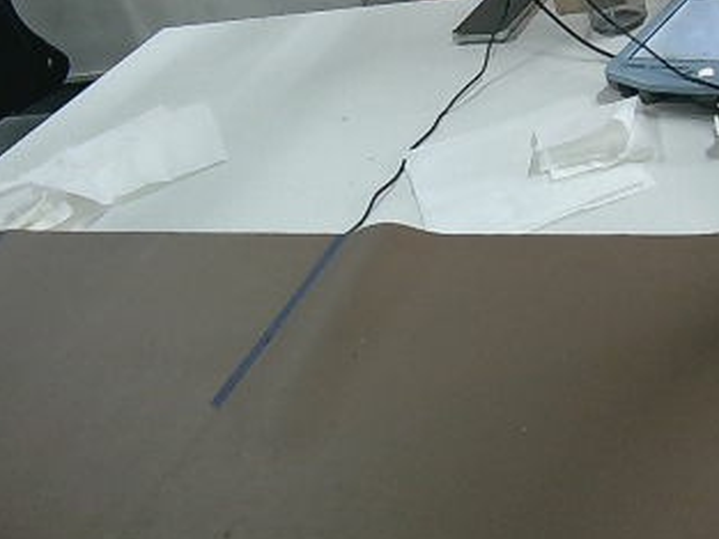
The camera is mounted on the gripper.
[INFO] proximity winner the spot at column 196, row 65 vs the spot at column 559, row 106: The spot at column 559, row 106.
[INFO] proximity winner the spot at column 623, row 354 vs the spot at column 203, row 388: The spot at column 623, row 354.
[INFO] proximity winner the spot at column 90, row 113 vs the spot at column 490, row 494: The spot at column 490, row 494.
